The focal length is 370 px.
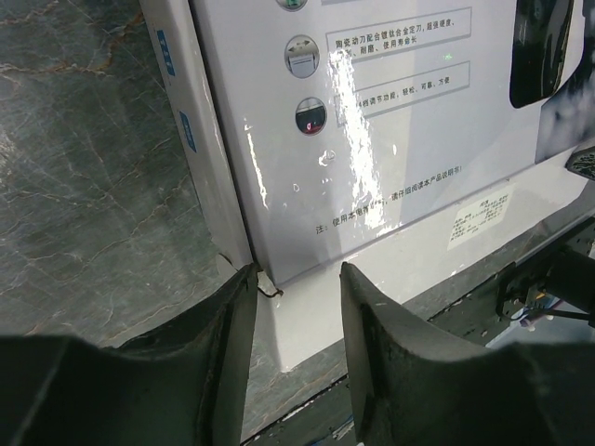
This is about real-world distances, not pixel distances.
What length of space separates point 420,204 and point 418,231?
15mm

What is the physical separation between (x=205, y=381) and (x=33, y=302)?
15.7cm

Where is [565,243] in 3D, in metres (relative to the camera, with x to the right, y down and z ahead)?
(0.337, 0.025, 0.463)

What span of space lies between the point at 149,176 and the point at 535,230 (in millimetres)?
427

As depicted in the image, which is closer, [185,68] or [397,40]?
[185,68]

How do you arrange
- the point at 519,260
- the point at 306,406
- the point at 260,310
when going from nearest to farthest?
the point at 260,310
the point at 306,406
the point at 519,260

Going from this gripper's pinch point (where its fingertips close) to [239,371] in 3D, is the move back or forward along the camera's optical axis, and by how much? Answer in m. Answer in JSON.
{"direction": "back", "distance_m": 0.049}

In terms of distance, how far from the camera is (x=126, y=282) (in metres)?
0.195

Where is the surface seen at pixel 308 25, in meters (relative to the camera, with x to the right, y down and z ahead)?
(0.002, -0.066, 0.119)

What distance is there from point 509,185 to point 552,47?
7.2 cm

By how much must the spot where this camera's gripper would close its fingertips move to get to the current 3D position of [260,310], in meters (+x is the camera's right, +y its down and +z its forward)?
(-0.016, 0.018, 0.007)

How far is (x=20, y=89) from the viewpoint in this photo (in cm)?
14.2

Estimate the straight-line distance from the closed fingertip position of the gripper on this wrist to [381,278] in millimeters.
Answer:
50

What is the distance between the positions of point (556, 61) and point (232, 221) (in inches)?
7.32

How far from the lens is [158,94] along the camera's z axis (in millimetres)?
167

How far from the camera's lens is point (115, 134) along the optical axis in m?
0.165

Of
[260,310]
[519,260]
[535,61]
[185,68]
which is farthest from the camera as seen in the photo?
[519,260]

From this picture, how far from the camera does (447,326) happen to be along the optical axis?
1.313 feet

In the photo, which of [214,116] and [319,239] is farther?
[319,239]

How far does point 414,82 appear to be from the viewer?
14.7 cm

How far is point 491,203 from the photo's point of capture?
0.204 metres

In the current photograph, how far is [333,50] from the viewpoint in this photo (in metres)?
0.126

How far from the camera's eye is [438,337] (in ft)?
0.242

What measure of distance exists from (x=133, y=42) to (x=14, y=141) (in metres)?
0.064

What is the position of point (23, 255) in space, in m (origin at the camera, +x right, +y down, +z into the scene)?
(-0.128, 0.014, 0.165)

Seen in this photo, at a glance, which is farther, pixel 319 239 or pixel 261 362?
pixel 261 362

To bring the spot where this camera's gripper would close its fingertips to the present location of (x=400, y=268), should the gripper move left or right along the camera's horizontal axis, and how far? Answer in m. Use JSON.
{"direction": "right", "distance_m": 0.051}
